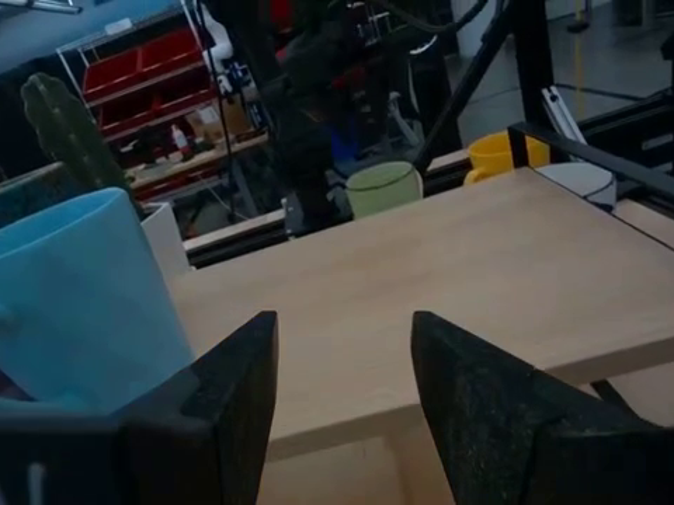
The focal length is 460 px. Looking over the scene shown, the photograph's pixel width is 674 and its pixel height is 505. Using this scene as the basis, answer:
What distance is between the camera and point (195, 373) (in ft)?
0.234

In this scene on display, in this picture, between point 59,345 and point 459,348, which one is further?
point 59,345

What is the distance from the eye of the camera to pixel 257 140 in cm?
307.2

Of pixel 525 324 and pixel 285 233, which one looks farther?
pixel 285 233

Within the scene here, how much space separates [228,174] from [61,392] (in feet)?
10.371

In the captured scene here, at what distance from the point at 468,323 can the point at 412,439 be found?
0.166 metres

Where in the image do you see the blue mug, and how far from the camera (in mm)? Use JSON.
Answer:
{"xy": [58, 309], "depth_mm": 164}

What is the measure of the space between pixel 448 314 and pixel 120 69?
4167 mm

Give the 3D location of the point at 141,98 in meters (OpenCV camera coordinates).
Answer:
(-1.542, -1.207, 3.488)

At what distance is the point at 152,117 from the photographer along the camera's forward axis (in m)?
3.278

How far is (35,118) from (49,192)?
1.317 ft

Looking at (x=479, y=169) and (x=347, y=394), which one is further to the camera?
(x=479, y=169)

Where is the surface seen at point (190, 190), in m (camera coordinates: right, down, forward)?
(-1.053, -0.446, 3.204)

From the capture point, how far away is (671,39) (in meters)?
0.706

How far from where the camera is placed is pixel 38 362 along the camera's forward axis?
6.49 inches

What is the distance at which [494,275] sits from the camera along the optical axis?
23.2 cm

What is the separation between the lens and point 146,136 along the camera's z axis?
3.327m

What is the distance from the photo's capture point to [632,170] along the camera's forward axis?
0.688ft
